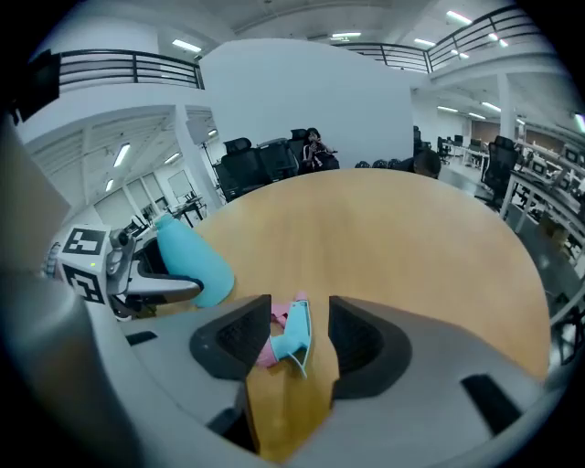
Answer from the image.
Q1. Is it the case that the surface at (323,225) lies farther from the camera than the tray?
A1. This photo doesn't show any tray.

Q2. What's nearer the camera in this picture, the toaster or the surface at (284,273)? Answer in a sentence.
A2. I don't see any toaster in this image.

